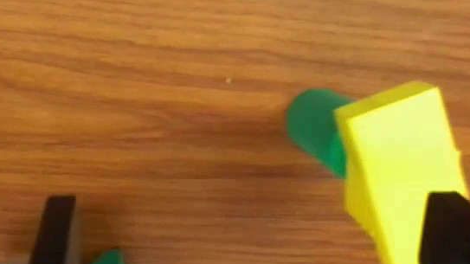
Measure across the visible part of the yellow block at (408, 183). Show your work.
Actual size ≈ 3.9 cm
Opposite edges: (345, 204), (460, 167)
Size in the image = √((460 − 345)² + (204 − 167)²) = 121 px
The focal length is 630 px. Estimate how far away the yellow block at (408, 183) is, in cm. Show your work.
Depth = focal length × actual size / size in the image = 630 × 3.9 / 121 = 20.3 cm
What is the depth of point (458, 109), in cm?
30.8
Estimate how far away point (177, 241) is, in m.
0.315
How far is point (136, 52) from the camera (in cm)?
29.4
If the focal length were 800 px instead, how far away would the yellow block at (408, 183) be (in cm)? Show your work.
Depth = focal length × actual size / size in the image = 800 × 3.9 / 121 = 25.8 cm
